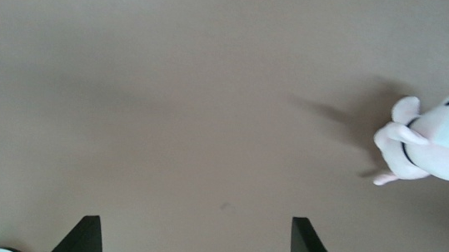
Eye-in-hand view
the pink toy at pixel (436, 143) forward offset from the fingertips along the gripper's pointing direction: 20 cm
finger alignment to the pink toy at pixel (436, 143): 26 cm to the right / 1 cm up
